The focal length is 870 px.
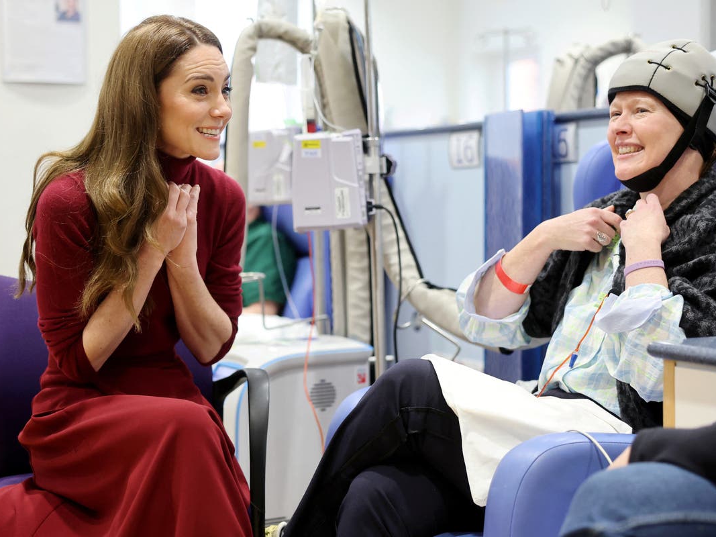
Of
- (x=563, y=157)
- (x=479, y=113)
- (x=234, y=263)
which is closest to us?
(x=234, y=263)

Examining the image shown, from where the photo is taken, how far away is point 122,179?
62.5 inches

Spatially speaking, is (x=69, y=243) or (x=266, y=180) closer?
(x=69, y=243)

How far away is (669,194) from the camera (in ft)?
5.34

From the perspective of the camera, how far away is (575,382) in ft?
5.31

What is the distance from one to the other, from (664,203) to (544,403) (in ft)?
1.54

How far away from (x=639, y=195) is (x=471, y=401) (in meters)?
0.56

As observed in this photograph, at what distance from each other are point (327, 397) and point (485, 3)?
4854mm

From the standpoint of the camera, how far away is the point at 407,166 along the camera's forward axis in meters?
3.26

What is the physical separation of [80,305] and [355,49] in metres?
1.43

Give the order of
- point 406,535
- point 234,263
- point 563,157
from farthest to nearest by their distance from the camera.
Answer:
point 563,157, point 234,263, point 406,535

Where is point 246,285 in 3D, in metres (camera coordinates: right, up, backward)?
(-0.44, -0.07, -3.41)

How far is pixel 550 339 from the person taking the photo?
70.4 inches

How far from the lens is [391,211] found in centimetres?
278

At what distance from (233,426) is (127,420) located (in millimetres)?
856

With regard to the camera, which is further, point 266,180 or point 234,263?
point 266,180

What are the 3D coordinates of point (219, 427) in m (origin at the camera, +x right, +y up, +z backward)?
(-0.26, -0.29, -1.62)

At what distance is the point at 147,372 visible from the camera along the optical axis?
1.67 metres

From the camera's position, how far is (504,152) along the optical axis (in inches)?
99.4

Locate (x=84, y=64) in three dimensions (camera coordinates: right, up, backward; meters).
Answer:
(-0.89, 0.67, -2.87)

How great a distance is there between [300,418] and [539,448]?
1.34 m

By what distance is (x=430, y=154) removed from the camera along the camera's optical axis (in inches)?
123

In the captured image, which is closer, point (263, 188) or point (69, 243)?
point (69, 243)
